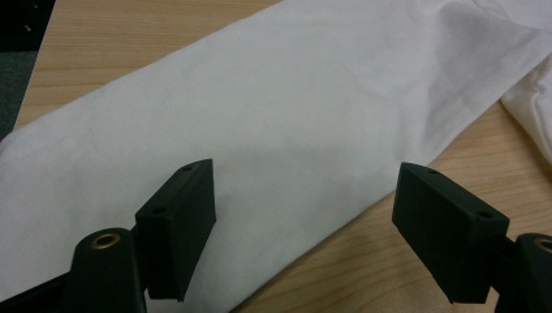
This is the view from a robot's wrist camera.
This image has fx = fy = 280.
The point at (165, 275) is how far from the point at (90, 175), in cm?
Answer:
Looks like 6.7 cm.
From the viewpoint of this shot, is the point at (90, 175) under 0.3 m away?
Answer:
Yes
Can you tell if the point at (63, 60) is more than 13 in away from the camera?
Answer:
No
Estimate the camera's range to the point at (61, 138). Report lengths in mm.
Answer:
Somewhere near 114 mm.
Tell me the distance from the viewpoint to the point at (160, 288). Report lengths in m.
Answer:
About 0.066 m.
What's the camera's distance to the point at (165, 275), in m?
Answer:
Maybe 0.065 m.
